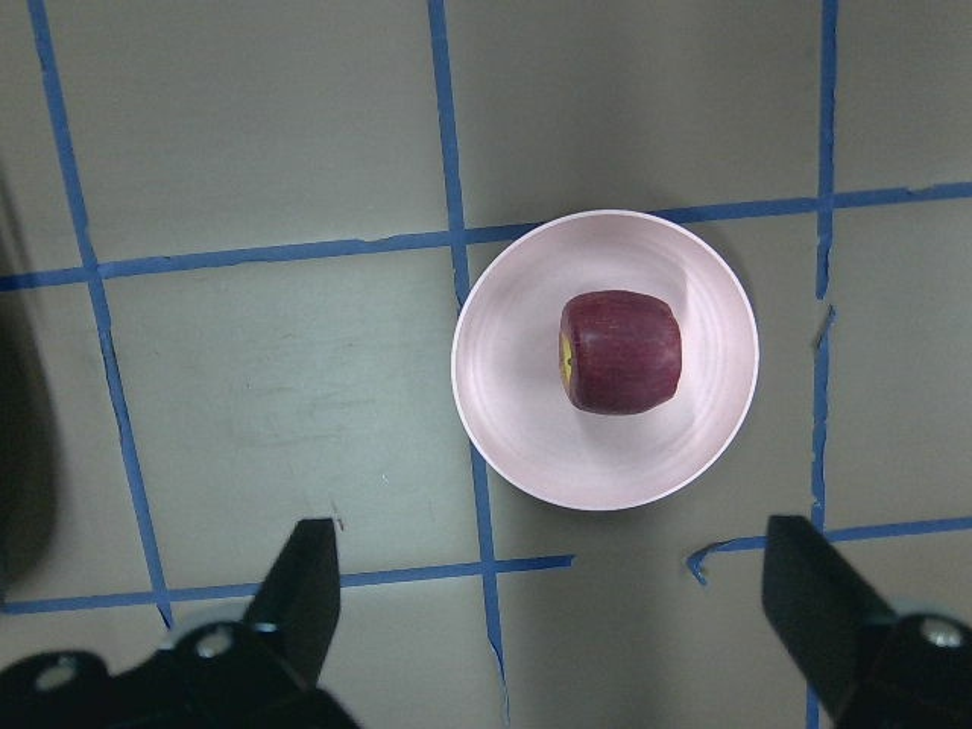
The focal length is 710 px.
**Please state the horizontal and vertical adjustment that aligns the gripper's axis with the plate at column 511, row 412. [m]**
Shift 0.010 meters to the left and 0.062 meters down.

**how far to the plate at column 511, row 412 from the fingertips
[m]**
Something like 0.325 meters.

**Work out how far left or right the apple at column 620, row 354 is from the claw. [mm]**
From here, 51 millimeters to the right.

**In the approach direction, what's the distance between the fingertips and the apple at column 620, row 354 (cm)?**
About 24.4 centimeters along the axis.

